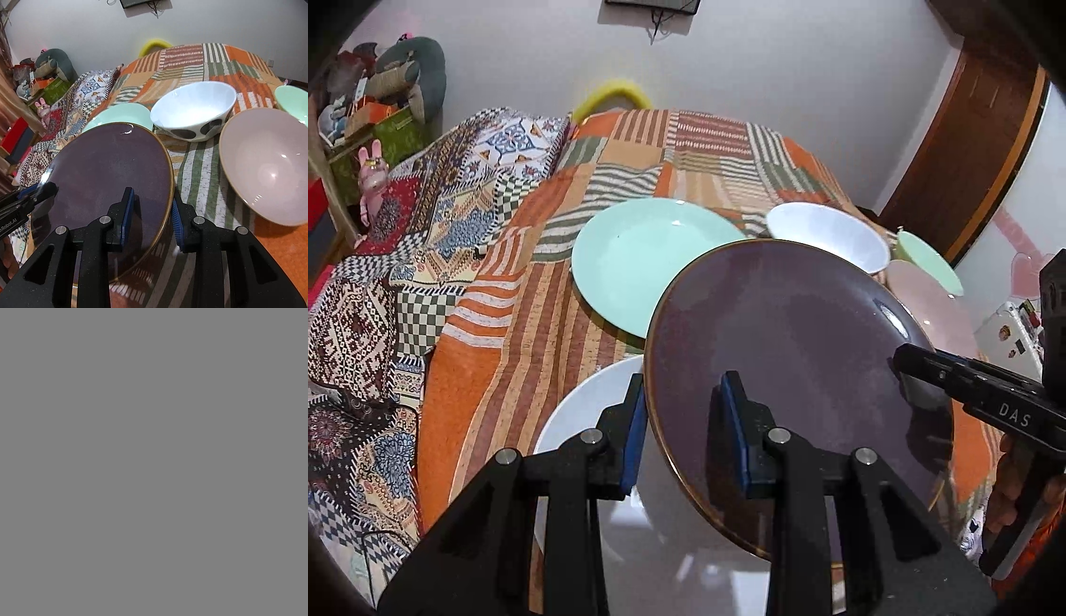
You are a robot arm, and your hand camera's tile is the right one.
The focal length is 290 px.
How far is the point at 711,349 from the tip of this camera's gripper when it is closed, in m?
0.02

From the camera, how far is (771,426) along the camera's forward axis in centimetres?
8.2

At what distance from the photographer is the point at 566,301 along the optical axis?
0.24m

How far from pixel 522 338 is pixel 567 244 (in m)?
0.11

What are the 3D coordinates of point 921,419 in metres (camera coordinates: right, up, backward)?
(0.142, -0.069, -0.124)

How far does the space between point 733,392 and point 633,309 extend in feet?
0.47

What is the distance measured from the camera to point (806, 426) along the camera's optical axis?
0.403 feet

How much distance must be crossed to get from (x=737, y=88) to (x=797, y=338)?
151.9 cm

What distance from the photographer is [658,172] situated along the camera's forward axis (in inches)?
17.53

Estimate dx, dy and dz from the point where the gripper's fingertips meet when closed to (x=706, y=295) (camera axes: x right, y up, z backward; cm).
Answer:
(1.0, 4.0, -1.6)

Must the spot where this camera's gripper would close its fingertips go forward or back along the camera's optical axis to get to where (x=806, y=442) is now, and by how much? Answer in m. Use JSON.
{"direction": "back", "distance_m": 0.059}

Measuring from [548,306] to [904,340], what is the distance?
0.29 meters

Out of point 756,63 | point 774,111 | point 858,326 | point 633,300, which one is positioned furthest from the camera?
point 774,111

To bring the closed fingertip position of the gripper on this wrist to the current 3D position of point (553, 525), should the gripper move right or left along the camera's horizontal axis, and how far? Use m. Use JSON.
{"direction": "left", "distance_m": 0.029}

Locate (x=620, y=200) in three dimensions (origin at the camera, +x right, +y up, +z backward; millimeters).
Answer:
(-84, 132, -338)

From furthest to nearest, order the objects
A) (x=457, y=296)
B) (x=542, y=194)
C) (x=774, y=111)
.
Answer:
(x=774, y=111), (x=542, y=194), (x=457, y=296)

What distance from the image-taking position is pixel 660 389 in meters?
0.11

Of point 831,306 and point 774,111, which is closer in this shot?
point 831,306

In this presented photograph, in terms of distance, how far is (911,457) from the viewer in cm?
11.0

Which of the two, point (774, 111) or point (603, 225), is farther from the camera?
point (774, 111)

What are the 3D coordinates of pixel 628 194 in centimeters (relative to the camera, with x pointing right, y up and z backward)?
(-7.9, 15.1, -36.5)

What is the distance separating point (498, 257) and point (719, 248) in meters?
0.30

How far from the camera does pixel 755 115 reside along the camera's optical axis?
1.30 m

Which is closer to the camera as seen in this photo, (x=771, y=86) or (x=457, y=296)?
(x=457, y=296)

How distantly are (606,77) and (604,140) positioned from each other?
85.8cm

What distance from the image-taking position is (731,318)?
148mm

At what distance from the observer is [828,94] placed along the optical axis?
1216mm
